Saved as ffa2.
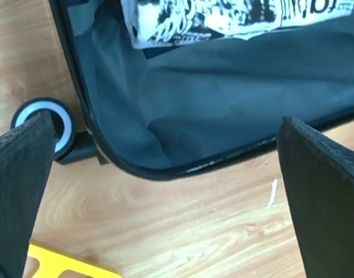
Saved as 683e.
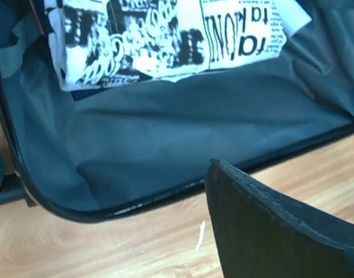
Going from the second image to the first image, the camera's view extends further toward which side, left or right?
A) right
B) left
B)
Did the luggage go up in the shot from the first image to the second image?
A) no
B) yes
A)
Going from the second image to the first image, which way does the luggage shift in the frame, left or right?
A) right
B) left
A)
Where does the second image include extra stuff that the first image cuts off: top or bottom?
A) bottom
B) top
B)
